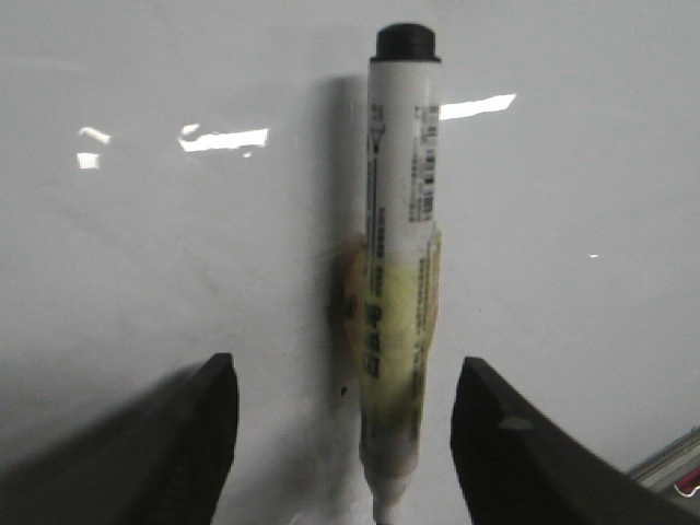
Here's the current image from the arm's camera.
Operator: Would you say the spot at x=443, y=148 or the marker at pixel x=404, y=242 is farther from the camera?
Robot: the spot at x=443, y=148
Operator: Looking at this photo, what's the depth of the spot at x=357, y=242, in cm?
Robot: approximately 14.4 centimetres
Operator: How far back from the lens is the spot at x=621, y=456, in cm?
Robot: approximately 23.8 centimetres
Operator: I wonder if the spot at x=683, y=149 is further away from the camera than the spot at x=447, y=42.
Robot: yes
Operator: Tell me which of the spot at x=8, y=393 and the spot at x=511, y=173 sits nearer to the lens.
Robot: the spot at x=8, y=393
